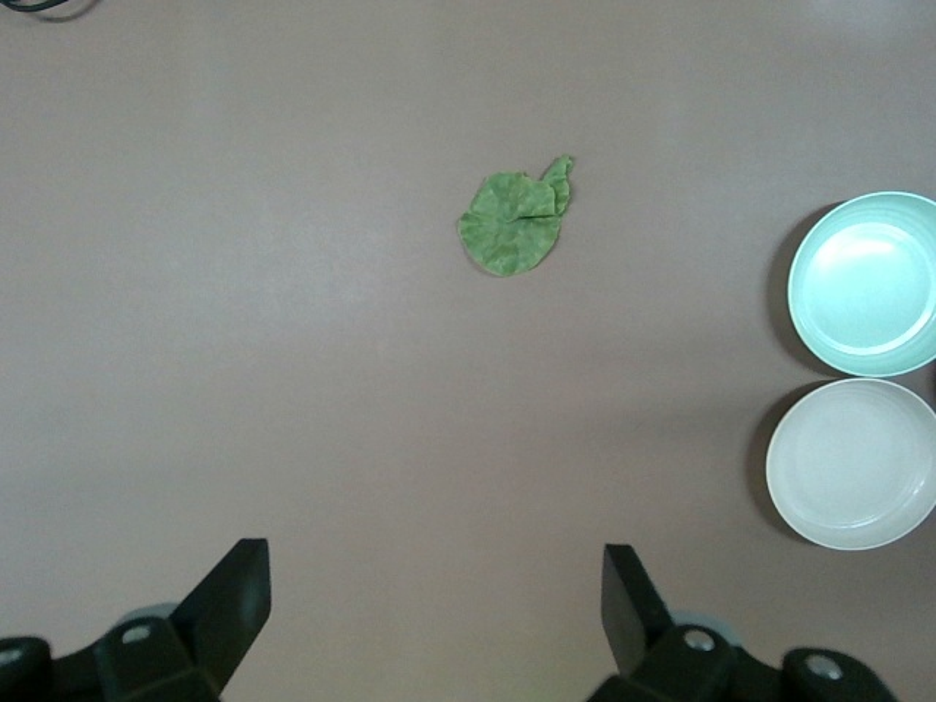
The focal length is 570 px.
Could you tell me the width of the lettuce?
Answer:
approx. 10 centimeters
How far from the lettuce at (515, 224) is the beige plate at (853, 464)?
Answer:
approx. 47 centimeters
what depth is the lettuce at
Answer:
approx. 64 centimeters
